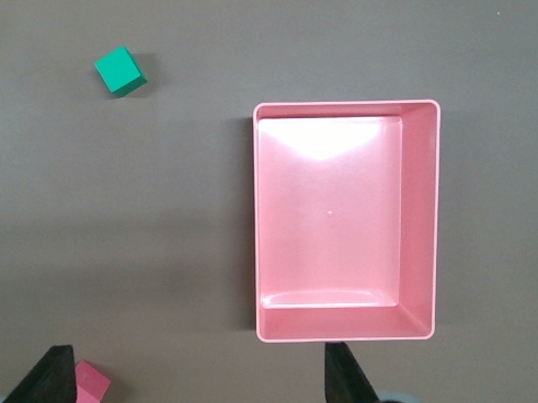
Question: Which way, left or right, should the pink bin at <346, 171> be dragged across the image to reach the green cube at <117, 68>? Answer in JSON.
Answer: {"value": "left"}

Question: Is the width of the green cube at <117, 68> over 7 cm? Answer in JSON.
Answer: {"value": false}

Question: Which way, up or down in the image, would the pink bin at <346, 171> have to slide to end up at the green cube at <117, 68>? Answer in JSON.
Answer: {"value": "up"}

